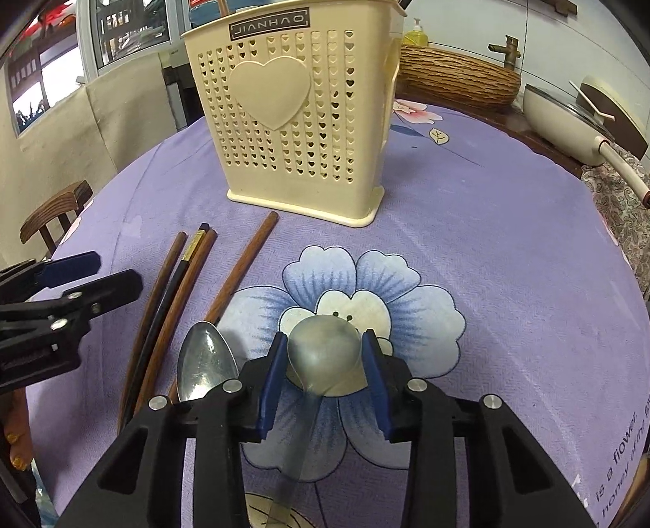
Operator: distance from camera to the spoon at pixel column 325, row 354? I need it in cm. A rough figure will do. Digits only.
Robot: 12
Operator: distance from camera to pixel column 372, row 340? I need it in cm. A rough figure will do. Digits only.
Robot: 11
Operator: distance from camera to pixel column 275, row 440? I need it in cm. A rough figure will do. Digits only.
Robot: 10
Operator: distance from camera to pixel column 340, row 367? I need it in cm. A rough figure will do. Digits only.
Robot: 11
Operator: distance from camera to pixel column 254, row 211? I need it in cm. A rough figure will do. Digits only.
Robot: 20
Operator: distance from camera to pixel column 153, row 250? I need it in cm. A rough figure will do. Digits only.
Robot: 18
